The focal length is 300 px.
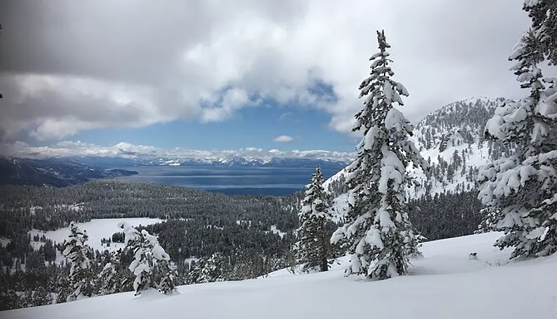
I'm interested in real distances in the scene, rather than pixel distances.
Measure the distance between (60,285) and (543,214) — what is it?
4210 cm

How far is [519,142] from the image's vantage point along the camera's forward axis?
10.5 metres

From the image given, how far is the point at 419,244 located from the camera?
23984 mm

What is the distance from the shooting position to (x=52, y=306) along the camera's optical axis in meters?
10.5

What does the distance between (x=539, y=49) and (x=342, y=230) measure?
9.17m

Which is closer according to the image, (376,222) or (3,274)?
(3,274)

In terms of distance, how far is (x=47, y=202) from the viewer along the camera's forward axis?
39562 millimetres

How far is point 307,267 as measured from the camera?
27.4 meters

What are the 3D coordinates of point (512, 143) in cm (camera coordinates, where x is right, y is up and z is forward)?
(862, 58, 1112)

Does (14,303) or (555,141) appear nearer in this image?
(14,303)

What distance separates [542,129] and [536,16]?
11.9 feet

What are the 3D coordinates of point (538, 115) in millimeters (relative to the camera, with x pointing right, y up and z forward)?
(8558, 1449, 9922)

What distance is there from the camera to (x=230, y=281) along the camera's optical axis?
19703 millimetres

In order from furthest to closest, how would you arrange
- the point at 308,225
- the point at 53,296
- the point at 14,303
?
the point at 53,296, the point at 308,225, the point at 14,303

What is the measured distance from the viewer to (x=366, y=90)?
39.0ft

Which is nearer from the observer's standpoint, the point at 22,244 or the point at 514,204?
the point at 22,244

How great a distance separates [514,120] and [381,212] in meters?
5.22

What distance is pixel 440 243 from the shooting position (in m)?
31.1

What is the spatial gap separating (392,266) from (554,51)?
337 inches

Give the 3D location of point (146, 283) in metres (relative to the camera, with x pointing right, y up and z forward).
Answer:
(-5.50, -5.14, 12.53)

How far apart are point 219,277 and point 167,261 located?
54413mm

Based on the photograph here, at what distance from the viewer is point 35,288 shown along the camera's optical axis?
71.5 metres

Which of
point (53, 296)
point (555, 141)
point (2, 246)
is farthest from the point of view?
point (53, 296)
